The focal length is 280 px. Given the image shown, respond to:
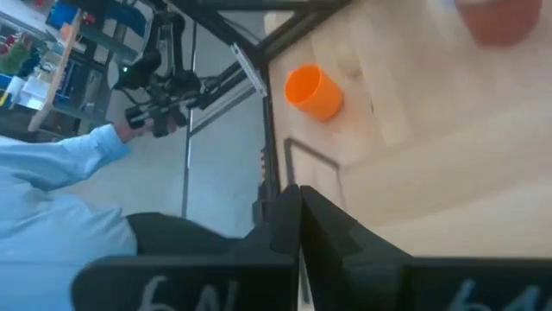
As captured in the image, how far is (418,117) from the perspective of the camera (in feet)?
1.464

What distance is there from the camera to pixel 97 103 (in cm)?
381.0

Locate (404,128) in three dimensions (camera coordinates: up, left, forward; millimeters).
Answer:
(45, -211, 456)

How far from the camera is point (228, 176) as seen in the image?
2253 mm

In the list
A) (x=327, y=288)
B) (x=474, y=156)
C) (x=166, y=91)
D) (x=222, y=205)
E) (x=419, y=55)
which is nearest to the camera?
(x=327, y=288)

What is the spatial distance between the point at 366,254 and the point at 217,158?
95.90 inches

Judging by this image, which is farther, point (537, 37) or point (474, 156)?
point (537, 37)

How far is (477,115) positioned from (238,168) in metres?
1.908

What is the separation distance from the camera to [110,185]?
3.948 meters

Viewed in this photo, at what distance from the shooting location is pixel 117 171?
394.1cm

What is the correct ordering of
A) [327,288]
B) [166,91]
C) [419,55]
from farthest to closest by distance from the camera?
[166,91], [419,55], [327,288]

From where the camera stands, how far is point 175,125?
30.37 inches

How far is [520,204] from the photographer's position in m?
0.290

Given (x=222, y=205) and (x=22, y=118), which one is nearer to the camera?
(x=222, y=205)

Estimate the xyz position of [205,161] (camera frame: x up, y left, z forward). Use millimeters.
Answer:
(-46, 638, 2545)

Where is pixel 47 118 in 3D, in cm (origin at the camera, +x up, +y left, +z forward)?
(47.6, 293.2, 354.7)

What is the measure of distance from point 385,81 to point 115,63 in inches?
25.66

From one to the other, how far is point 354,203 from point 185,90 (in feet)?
1.877

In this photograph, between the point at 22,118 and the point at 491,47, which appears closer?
the point at 491,47

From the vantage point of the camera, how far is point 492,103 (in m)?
0.384

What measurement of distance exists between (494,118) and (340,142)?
244 millimetres

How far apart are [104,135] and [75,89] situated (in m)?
3.801

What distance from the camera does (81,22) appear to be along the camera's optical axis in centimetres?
370.2
